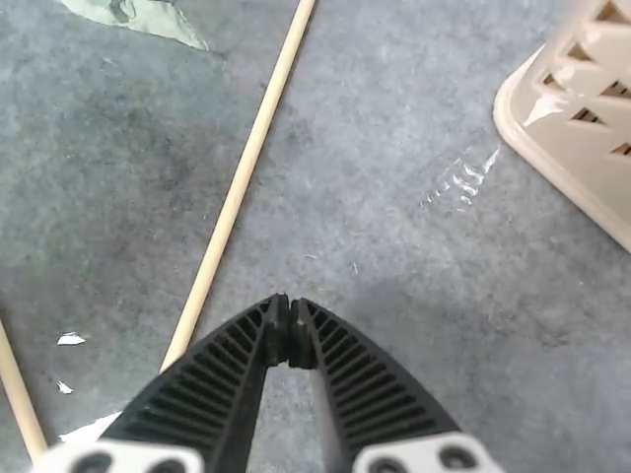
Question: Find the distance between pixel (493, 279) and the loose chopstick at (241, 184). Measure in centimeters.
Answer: ~10.1 cm

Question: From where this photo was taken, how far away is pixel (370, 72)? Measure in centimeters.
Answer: About 18.0 cm from the camera.

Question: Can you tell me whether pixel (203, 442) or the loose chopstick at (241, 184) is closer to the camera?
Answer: Looks like pixel (203, 442).

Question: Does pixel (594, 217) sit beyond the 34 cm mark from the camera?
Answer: no

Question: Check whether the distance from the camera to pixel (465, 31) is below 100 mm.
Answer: no

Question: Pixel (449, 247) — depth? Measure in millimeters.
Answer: I'd say 167 mm.

